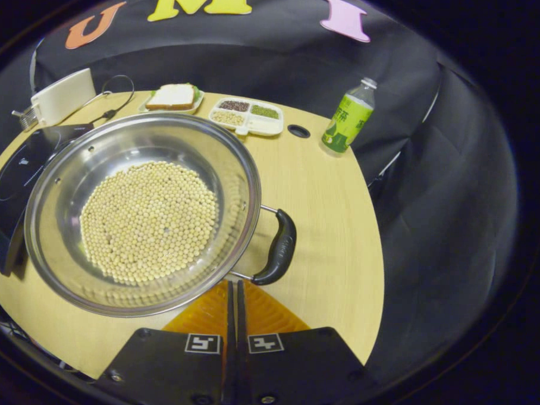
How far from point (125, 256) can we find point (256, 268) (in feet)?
0.515

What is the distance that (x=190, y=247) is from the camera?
0.195 metres

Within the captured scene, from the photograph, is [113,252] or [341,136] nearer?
[113,252]

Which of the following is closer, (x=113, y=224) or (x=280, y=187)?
(x=113, y=224)

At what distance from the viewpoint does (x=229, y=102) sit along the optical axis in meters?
0.427

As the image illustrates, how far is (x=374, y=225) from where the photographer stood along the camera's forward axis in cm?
32.1

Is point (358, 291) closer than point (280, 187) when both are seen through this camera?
Yes

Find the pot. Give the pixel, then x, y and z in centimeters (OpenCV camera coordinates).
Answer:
[141, 213], at (-15.7, 1.4, 19.8)

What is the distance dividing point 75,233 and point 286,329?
0.865 feet

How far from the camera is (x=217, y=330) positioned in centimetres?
7.3

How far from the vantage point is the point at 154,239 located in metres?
0.188

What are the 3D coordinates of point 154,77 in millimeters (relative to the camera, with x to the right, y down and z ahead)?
(-375, -527, 452)

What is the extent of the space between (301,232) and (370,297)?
0.538ft

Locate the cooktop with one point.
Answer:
(11, 186)

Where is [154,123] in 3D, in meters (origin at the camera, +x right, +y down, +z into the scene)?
(-0.153, -0.128, 0.208)

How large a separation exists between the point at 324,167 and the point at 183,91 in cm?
39.5

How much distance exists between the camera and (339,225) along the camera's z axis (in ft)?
0.965

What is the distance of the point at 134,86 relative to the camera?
0.451 meters

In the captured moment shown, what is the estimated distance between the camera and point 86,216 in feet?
0.539
